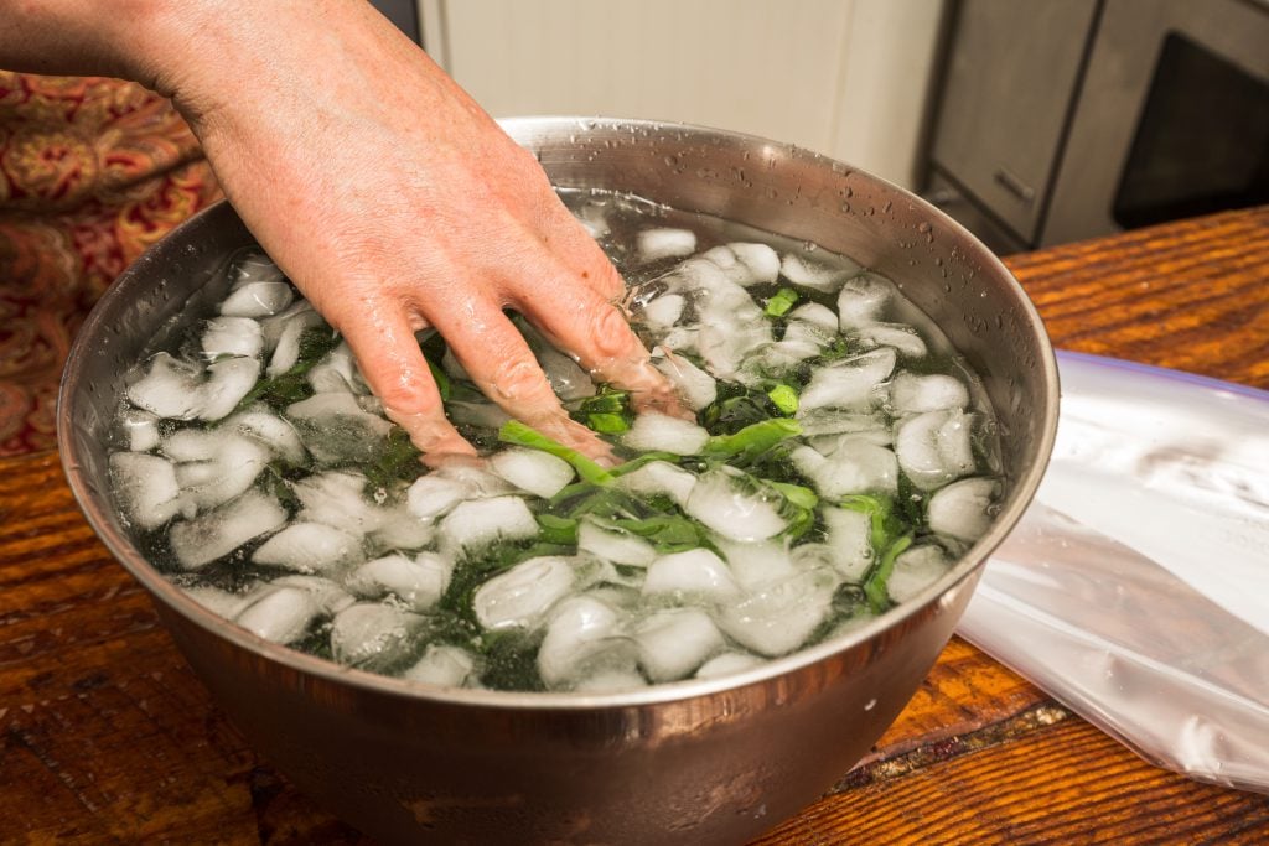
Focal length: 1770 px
How long would the ice cube @ (224, 529) be if I held it up to a ruler, in cm?
=> Approx. 4.0 cm
The ice cube @ (224, 529) to the bowl rim @ (560, 701), how far, in cm?
=> Approx. 17.5 cm
